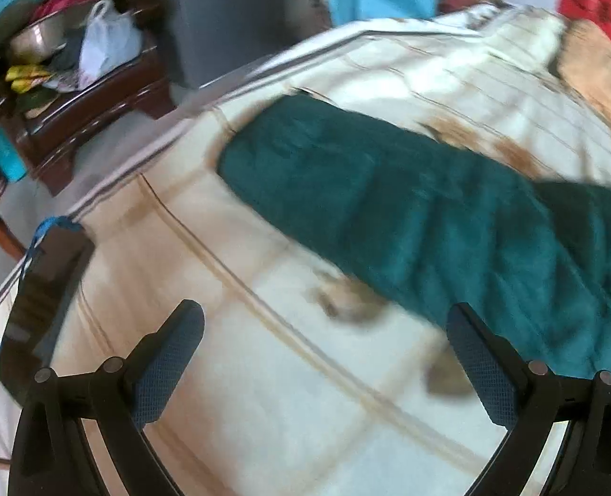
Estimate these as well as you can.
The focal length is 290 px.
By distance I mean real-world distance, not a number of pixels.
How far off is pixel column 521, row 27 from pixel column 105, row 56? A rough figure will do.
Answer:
132 centimetres
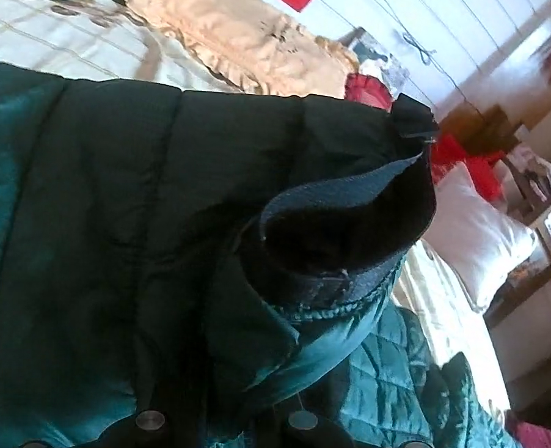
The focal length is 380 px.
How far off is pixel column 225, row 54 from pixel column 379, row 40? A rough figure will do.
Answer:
60 centimetres
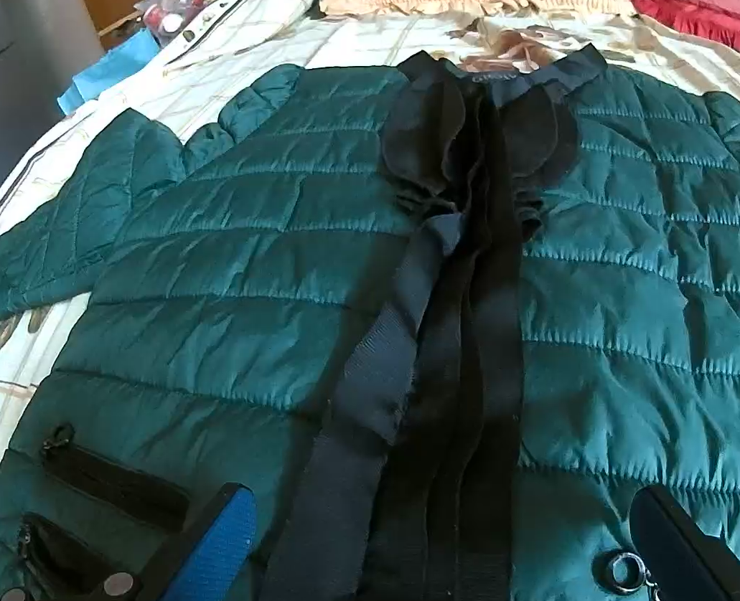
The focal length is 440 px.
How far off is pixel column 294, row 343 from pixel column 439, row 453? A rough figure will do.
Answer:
7 centimetres
